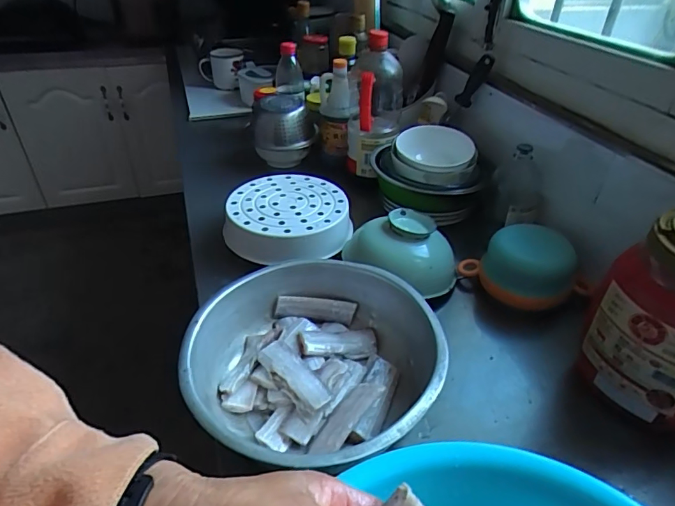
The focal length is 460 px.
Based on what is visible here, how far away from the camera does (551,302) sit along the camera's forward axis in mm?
659

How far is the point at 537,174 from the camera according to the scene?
71.0 cm

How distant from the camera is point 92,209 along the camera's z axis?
2010 millimetres

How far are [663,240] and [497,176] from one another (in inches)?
12.52

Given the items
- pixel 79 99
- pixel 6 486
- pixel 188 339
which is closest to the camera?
pixel 6 486

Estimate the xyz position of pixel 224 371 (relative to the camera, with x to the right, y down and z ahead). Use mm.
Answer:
(-135, 142, 555)

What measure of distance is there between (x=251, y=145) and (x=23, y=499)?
2.997ft

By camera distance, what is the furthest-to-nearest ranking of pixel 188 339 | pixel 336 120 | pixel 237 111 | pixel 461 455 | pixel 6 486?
pixel 237 111, pixel 336 120, pixel 188 339, pixel 461 455, pixel 6 486

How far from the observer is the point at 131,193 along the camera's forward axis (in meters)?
2.052

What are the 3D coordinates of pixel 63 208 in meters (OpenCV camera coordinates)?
(-1.190, -0.195, 2.010)

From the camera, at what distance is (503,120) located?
814 mm

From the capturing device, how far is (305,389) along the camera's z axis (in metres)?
0.506

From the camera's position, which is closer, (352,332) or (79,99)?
(352,332)

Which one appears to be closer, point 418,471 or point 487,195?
point 418,471

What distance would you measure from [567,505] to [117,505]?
12.33 inches

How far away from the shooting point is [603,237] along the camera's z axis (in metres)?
0.642

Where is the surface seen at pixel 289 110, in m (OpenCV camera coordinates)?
(-0.096, -0.288, 0.936)

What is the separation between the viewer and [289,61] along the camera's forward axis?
3.354 feet

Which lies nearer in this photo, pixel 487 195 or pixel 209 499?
pixel 209 499

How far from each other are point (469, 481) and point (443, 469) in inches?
0.98

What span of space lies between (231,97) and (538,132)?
0.937 metres

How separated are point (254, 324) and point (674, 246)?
0.466 meters

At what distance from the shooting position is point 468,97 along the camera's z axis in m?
0.858
